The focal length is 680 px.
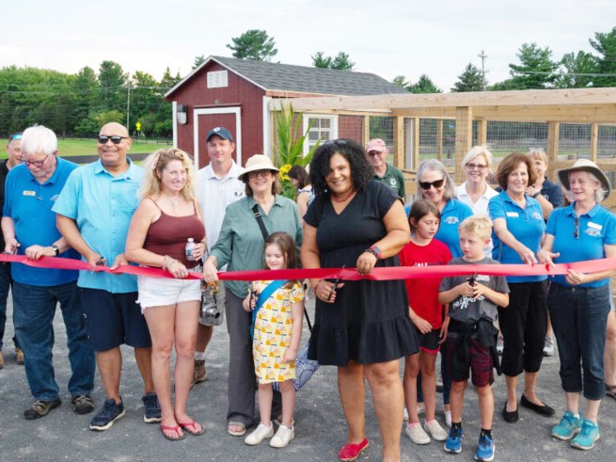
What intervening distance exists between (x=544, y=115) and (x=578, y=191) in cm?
882

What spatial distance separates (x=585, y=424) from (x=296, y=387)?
175 centimetres

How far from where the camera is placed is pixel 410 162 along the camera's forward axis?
14057 millimetres

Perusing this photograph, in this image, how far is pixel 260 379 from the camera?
415cm

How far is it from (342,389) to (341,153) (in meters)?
1.32

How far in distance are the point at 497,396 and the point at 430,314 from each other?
1.20 metres

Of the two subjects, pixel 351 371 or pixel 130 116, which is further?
pixel 130 116

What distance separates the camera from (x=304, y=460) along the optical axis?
153 inches

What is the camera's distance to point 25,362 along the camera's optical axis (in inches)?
182

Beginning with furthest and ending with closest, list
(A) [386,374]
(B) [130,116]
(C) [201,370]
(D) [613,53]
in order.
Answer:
(B) [130,116]
(D) [613,53]
(C) [201,370]
(A) [386,374]

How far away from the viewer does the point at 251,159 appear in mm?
4298

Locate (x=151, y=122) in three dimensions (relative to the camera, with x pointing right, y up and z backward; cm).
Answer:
(-1565, 1085, -6916)

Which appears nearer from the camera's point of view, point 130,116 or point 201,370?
point 201,370

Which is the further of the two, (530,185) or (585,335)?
(530,185)

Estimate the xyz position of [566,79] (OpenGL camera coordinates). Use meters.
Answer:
(17.38, 10.17, -45.67)

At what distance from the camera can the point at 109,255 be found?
4280mm

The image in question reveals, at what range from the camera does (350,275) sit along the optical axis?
3518mm

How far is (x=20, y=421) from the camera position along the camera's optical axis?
451cm

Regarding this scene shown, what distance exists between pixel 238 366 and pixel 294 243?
863mm

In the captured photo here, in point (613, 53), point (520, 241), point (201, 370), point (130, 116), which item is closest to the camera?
point (520, 241)

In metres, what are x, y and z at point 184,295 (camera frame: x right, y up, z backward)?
(-0.75, -0.40, -4.20)

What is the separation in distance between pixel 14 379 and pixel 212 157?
235 centimetres

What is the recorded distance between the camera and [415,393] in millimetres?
4131
